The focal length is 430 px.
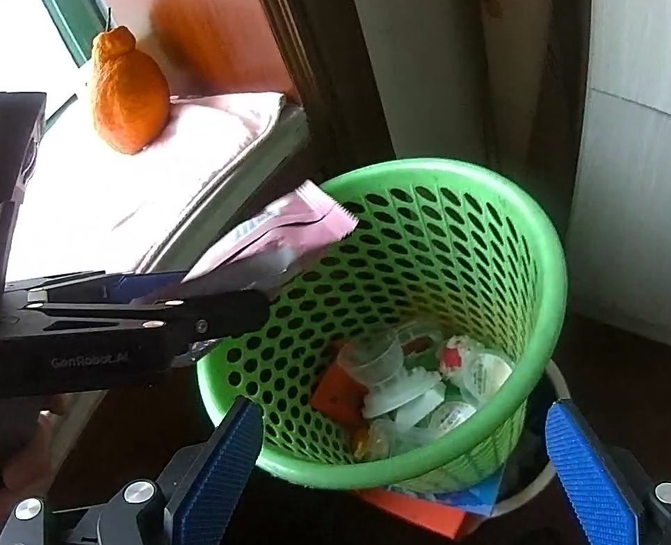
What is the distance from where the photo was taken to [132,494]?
7.1cm

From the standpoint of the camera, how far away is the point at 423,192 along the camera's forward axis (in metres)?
0.360

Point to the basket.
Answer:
(533, 287)

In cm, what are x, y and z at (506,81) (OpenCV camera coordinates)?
(24.4, -28.9, 55.7)

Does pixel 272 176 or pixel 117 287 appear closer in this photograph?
pixel 117 287

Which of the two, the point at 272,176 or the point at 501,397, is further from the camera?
the point at 272,176

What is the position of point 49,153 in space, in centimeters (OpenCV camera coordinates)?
(-52.9, -21.5, 63.3)

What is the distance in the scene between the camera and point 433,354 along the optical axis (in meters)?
0.447

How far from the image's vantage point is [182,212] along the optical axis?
1.084 feet

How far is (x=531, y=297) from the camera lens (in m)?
0.288

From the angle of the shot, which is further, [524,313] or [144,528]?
[524,313]

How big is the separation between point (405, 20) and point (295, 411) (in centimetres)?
42.5

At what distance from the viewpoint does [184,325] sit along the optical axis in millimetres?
147

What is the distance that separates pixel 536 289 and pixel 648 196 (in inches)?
13.37

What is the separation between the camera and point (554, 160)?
0.625 meters

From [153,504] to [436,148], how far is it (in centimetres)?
59.0

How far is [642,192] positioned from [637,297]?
24.0 cm

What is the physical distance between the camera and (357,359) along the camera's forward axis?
1.394 ft

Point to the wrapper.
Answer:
(290, 231)
